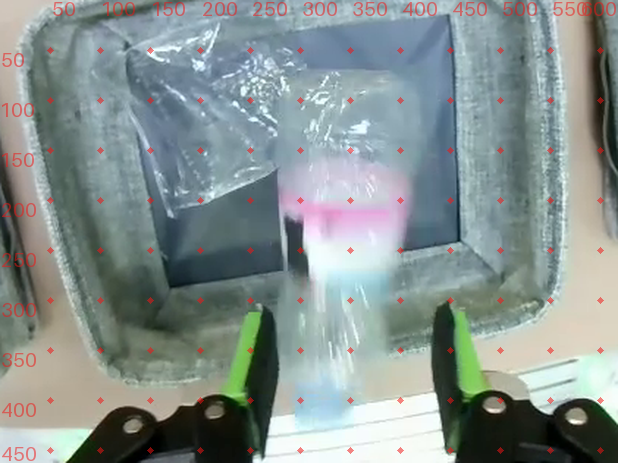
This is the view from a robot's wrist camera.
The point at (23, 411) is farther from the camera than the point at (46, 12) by 6.6 inches.
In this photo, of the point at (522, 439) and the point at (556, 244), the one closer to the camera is the point at (522, 439).
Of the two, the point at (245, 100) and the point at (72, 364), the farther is the point at (72, 364).
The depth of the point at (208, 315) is 14.2 inches.
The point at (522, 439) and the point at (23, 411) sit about 16.7 inches from each other.
